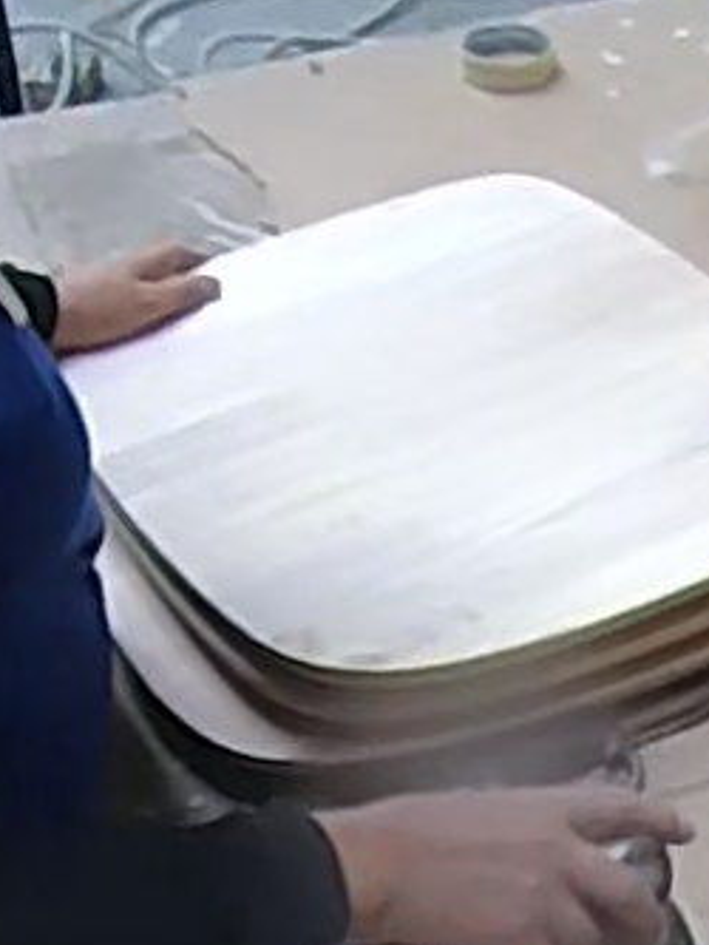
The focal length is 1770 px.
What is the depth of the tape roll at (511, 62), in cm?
154.8
